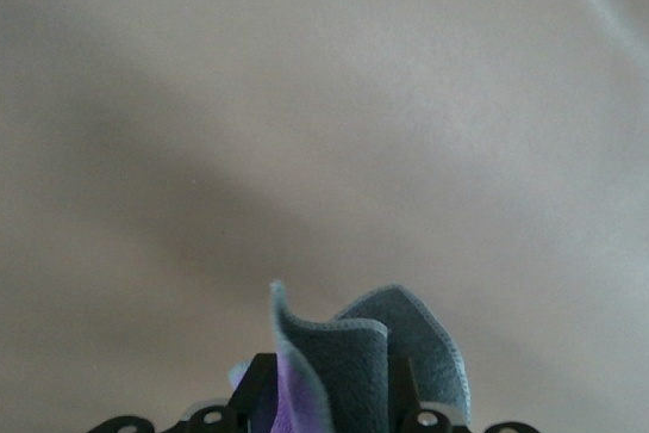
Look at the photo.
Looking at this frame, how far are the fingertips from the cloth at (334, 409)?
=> 0.6 in
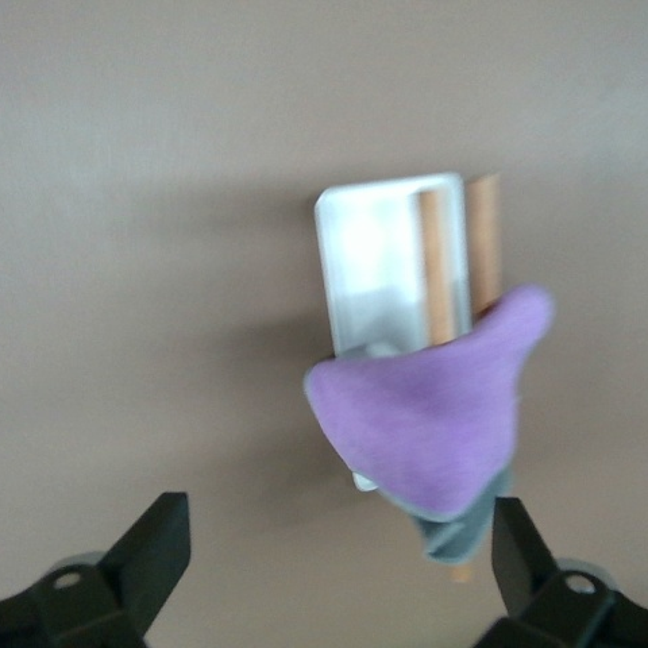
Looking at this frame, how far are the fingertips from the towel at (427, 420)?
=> 5.3 in
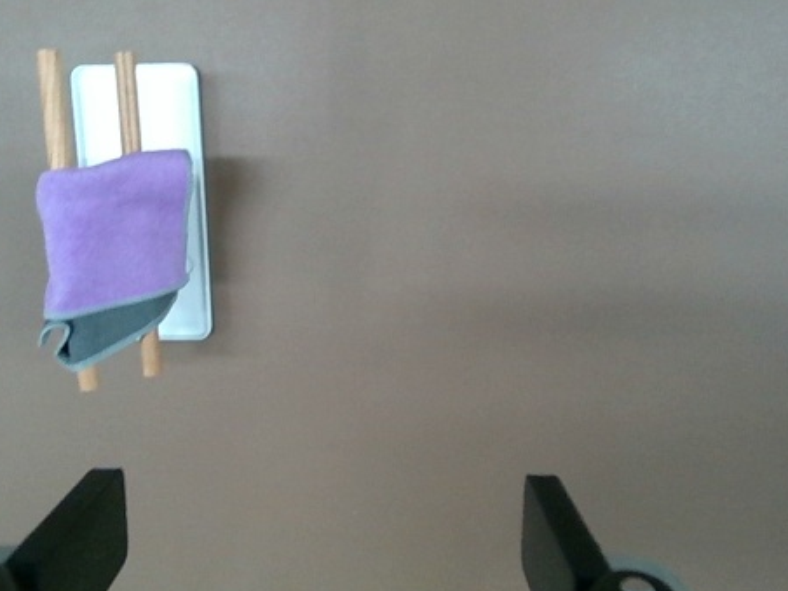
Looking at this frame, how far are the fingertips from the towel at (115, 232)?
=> 13.8 in
